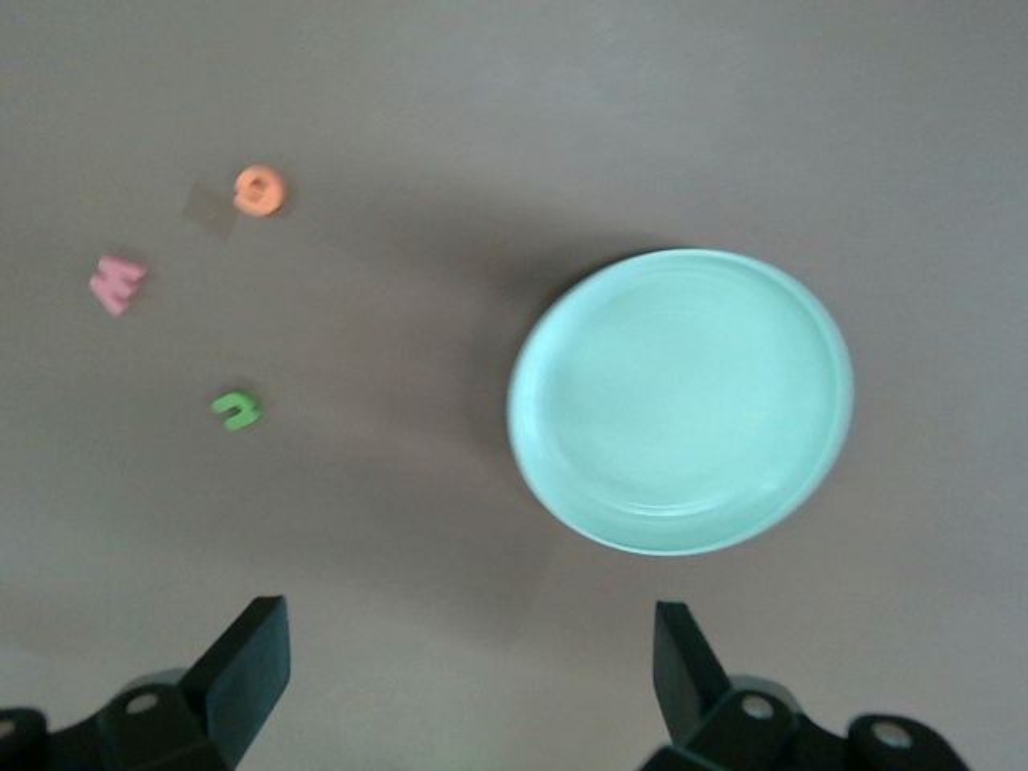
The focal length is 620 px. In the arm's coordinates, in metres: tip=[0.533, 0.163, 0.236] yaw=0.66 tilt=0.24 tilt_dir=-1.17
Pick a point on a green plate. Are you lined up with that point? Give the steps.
Green plate: pixel (680, 397)
Spot straight below the gripper: (518, 366)
Offset right in the image ≈ 0.100 m
Offset up in the image ≈ -0.027 m
Image right, in the arm's axes = (cos(yaw), sin(yaw)) = (cos(0.66), sin(0.66)) = (0.790, 0.613)
Image up, in the arm's axes = (-sin(yaw), cos(yaw)) = (-0.613, 0.790)
Move = offset right × image right + offset up × image up = 0.100 × (0.790, 0.613) + (-0.027) × (-0.613, 0.790) = (0.096, 0.040) m
Goal = tip + move = (0.533, 0.163) + (0.096, 0.040) = (0.629, 0.203) m
Length of the move = √(0.096² + 0.040²) = 0.104 m
Lined up (within 0.02 m)? 0.104 ≥ 0.02, so no
